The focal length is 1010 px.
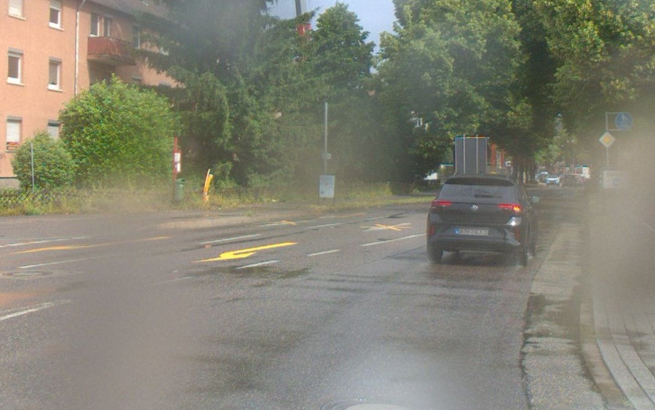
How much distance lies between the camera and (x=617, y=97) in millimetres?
33763

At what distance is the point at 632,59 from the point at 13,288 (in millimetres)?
26153

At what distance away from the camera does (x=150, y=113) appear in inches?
1731

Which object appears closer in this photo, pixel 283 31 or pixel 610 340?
pixel 610 340

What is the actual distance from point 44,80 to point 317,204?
1458 centimetres

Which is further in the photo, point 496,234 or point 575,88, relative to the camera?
point 575,88

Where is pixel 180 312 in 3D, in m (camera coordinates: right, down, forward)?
(-1.58, 1.10, 10.93)

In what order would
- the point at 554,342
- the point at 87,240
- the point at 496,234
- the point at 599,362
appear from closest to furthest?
1. the point at 599,362
2. the point at 554,342
3. the point at 496,234
4. the point at 87,240

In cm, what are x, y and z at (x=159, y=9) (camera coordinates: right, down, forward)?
(-812, -901, 4830)

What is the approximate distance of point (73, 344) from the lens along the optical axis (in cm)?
894

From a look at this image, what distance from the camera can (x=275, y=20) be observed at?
169 ft

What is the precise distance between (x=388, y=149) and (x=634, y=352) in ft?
215

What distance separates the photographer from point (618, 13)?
1314 inches

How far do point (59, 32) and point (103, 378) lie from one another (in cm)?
4182

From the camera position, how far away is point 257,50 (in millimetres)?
48592

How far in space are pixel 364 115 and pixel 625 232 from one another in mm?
41206

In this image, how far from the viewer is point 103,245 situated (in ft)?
67.0

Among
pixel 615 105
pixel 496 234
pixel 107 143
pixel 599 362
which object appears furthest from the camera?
pixel 107 143

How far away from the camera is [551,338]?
1003 centimetres

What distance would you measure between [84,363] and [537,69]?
62657 mm

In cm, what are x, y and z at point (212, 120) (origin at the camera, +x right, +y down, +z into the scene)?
(-516, -363, 4513)

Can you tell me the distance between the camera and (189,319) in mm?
10392

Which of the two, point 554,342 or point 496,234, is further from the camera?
point 496,234
